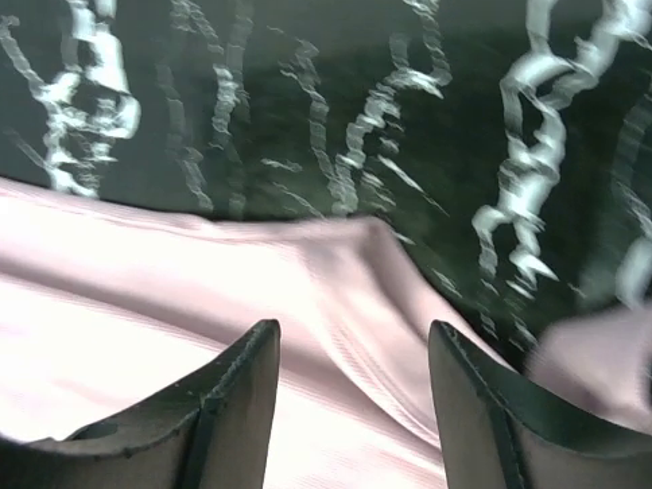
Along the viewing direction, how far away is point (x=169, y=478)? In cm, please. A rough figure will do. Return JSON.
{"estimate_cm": 6}
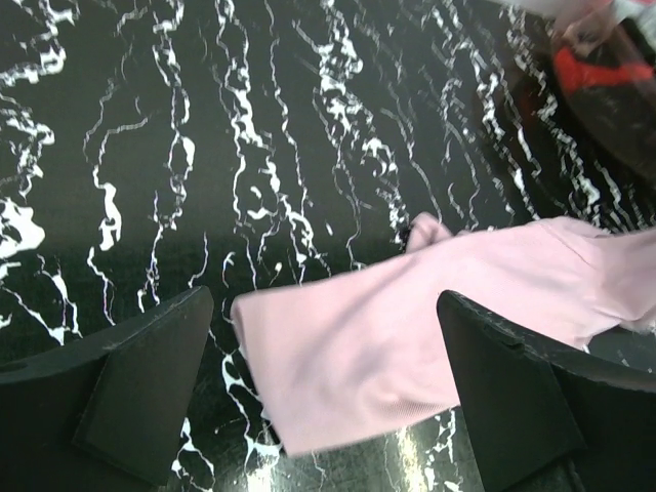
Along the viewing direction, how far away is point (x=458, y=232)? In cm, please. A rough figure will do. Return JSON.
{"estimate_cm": 40}
